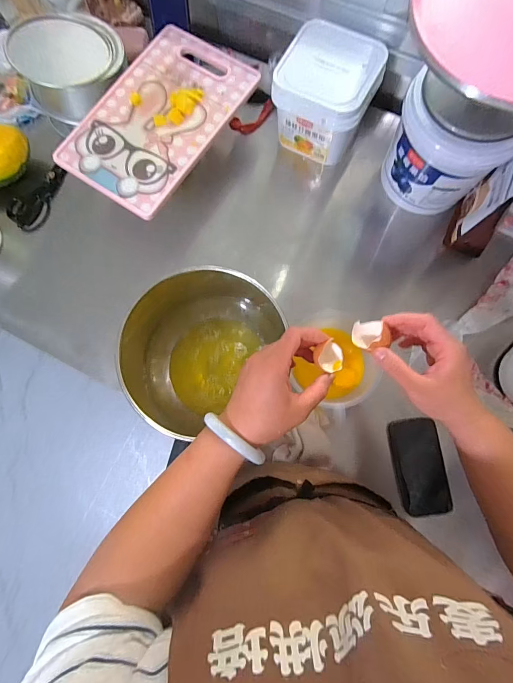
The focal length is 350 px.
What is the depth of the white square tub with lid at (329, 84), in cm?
67.7
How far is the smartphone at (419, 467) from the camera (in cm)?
59.4
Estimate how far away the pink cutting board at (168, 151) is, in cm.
64.5
